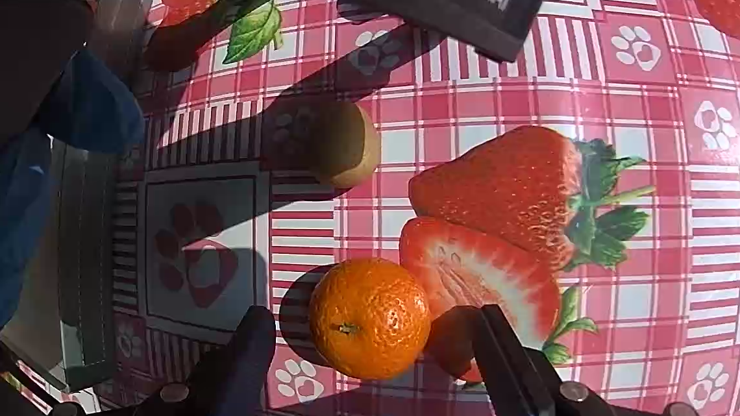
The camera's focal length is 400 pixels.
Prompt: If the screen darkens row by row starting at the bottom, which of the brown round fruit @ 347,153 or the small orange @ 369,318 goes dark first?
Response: the small orange

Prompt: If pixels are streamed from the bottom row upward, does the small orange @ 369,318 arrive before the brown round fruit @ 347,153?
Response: yes

